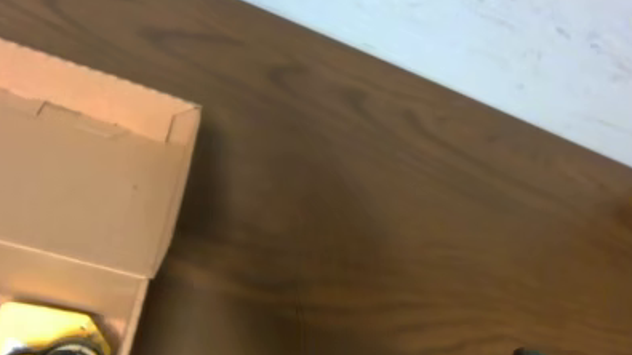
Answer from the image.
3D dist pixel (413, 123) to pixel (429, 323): 24.0 centimeters
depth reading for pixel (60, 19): 50.1 centimeters
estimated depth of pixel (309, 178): 52.2 centimeters
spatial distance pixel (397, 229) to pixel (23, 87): 35.9 centimeters
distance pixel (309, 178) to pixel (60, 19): 29.0 centimeters
